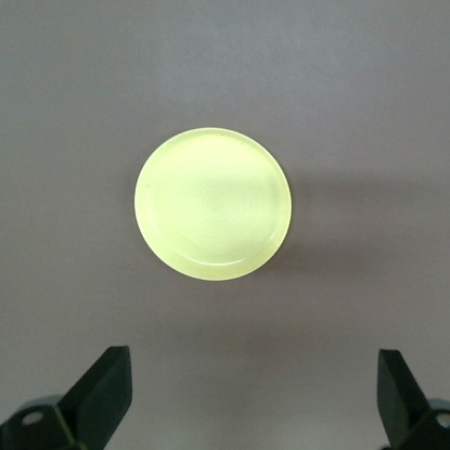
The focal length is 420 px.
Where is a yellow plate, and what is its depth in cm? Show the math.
Position in the image: (213, 204)
Edge pixels: (135, 204), (292, 204)
Size in the image = 292 - 135 = 157 px
True size ≈ 19.0 cm
Depth = focal length × true size / size in the image = 420 × 19.0 / 157 = 50.8 cm
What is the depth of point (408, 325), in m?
0.547
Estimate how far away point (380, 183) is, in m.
0.512
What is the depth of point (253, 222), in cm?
51.8
